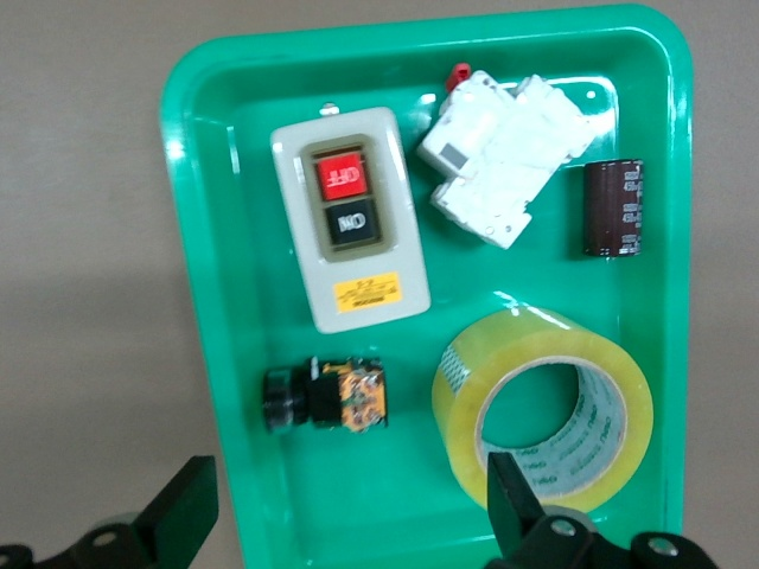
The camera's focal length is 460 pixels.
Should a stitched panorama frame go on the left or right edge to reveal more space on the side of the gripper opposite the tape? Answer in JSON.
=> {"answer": "left"}
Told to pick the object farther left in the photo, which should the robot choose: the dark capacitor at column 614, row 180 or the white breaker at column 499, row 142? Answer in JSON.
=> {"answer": "the white breaker"}
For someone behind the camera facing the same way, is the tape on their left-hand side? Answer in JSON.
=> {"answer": "no"}
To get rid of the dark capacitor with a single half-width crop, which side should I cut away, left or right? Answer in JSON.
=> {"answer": "right"}
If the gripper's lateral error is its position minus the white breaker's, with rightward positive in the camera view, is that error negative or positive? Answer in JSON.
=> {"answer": "negative"}
